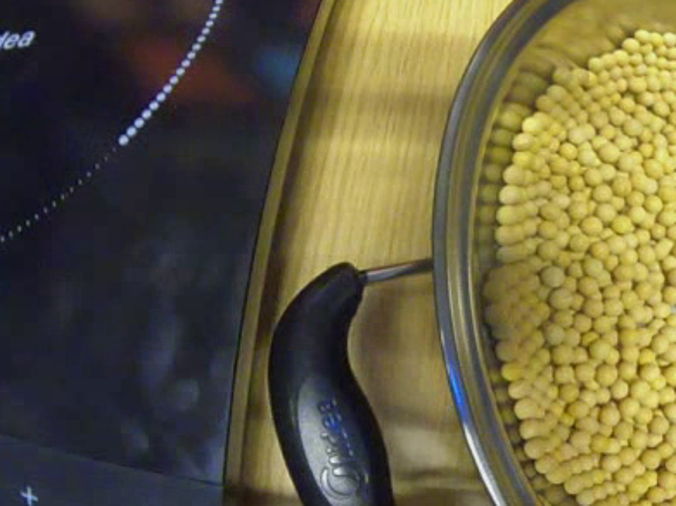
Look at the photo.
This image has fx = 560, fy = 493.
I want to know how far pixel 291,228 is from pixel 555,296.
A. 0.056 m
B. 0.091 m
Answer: B
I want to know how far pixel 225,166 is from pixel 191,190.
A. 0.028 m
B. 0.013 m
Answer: B
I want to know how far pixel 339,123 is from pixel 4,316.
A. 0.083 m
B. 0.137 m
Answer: B
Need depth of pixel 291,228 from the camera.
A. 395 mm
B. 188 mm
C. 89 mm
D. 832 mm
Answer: B
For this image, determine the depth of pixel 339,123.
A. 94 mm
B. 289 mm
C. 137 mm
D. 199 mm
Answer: D
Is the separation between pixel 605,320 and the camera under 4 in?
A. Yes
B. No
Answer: B
